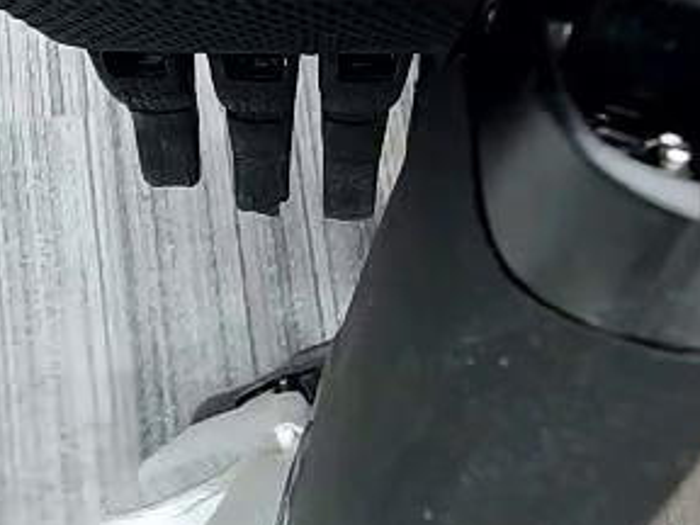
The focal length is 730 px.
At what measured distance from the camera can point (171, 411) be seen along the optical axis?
60.0cm

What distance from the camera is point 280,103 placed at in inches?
5.43

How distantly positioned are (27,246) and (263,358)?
0.211 meters

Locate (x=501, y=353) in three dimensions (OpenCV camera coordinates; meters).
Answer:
(0.012, 0.007, 0.059)

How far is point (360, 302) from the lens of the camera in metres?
0.075

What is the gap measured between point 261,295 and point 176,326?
2.88 inches

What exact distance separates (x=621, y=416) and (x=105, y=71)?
0.098 m

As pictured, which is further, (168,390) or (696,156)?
(168,390)

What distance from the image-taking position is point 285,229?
0.629 m

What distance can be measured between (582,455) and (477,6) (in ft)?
0.125

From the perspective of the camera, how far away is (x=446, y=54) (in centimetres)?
6.9

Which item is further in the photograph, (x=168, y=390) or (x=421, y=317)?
(x=168, y=390)

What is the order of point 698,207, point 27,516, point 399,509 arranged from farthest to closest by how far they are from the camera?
point 27,516, point 399,509, point 698,207

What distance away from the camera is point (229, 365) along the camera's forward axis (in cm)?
61.1

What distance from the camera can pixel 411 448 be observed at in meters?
0.069

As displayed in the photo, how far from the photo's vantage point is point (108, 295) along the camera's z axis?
0.601 meters

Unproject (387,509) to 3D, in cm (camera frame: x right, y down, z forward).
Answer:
(0.3, 2.3, 7.3)

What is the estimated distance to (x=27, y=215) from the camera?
1.959ft

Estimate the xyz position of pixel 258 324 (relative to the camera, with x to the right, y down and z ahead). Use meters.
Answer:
(-0.076, 0.049, 0.618)

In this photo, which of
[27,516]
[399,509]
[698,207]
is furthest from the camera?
[27,516]

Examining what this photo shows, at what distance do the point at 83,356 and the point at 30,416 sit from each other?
0.191 ft

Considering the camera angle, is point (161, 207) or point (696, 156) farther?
point (161, 207)

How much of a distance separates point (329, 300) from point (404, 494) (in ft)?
1.830
